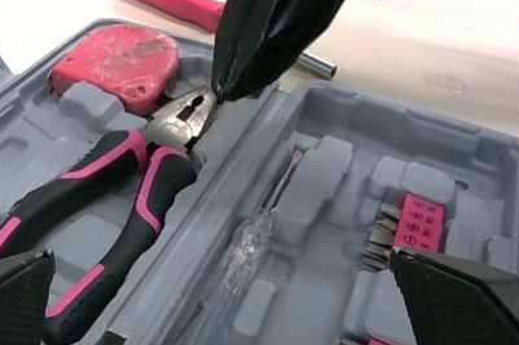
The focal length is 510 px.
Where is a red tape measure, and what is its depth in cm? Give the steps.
Location: (120, 55)
Edges: (68, 52), (173, 79)
Span in the image = sqrt((173 - 68)^2 + (79 - 52)^2) = 108 px
Actual span: about 5.8 cm
Distance from the camera = focal length * actual span / span in the image = 510 * 5.8 / 108 = 27.4 cm
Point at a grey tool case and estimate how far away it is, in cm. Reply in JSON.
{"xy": [490, 170], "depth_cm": 23.5}
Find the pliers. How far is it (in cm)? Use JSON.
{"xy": [150, 200], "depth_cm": 20.3}
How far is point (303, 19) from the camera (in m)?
0.16
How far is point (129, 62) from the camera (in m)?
0.27
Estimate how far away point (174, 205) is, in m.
0.20
